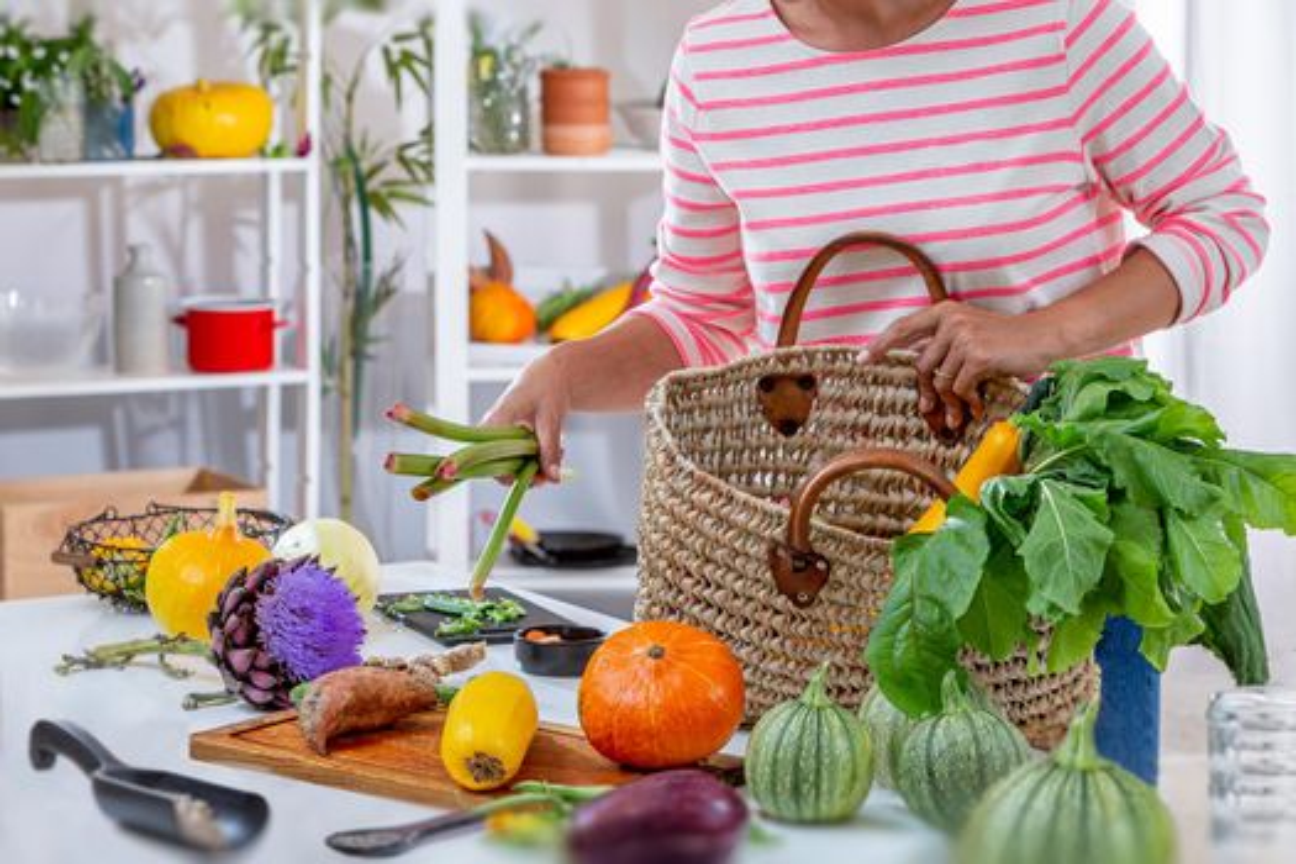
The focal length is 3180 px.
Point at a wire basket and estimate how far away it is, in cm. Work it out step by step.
Location: (137, 544)
Opposite edges: (55, 561), (290, 519)
Size in the image = √((290 − 55)² + (561 − 519)²) = 239 px
Actual size ≈ 26.0 cm
Depth = focal length × actual size / size in the image = 3180 × 26.0 / 239 = 345.9 cm
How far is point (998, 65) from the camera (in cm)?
343.8
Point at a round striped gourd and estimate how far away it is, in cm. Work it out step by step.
Location: (956, 756)
Opposite edges: (922, 815), (986, 704)
Size in the image = √((986 − 922)² + (815 − 704)²) = 128 px
Actual size ≈ 9.5 cm
Depth = focal length × actual size / size in the image = 3180 × 9.5 / 128 = 236.0 cm
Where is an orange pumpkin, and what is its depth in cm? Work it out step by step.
Location: (660, 697)
Opposite edges: (578, 709), (741, 682)
Size in the image = √((741 − 578)² + (709 − 682)²) = 165 px
Actual size ≈ 14.0 cm
Depth = focal length × actual size / size in the image = 3180 × 14.0 / 165 = 269.8 cm
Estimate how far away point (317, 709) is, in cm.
280.4
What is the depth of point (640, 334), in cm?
358.3
